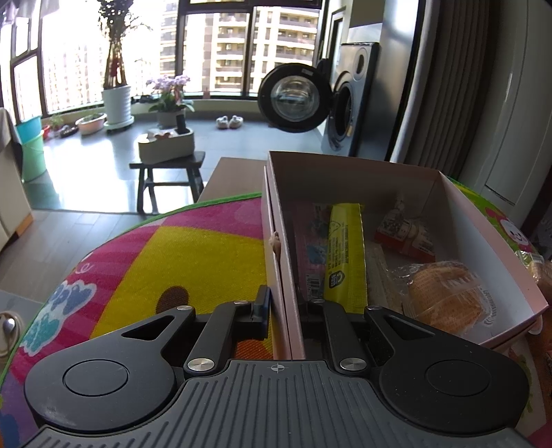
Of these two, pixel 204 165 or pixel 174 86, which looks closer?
pixel 204 165

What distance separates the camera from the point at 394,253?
0.225 metres

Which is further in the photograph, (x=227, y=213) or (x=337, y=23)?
(x=337, y=23)

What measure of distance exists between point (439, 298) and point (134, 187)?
1.419 metres

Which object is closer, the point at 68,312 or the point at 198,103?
the point at 68,312

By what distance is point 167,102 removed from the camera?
1.899 meters

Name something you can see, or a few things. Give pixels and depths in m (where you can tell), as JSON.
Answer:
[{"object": "small red-and-white packet", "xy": [404, 231], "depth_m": 0.223}, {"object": "wrapped bun", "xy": [445, 293]}, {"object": "yellow packet", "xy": [345, 255], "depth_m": 0.173}, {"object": "box", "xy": [490, 241], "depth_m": 0.175}]

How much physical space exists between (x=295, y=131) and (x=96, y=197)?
1339 millimetres

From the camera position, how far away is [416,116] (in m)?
0.721

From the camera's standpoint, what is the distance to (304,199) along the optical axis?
24.3 cm

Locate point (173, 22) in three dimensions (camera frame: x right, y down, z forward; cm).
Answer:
(-100.1, -198.0, 174.2)

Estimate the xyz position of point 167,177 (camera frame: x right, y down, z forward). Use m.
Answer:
(-0.511, -0.232, 1.113)

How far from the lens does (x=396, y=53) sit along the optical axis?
76.7 centimetres

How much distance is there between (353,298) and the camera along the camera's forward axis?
0.494ft

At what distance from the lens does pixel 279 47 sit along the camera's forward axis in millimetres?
2023

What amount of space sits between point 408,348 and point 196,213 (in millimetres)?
234

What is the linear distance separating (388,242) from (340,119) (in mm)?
1449

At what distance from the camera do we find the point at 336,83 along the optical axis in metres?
1.482
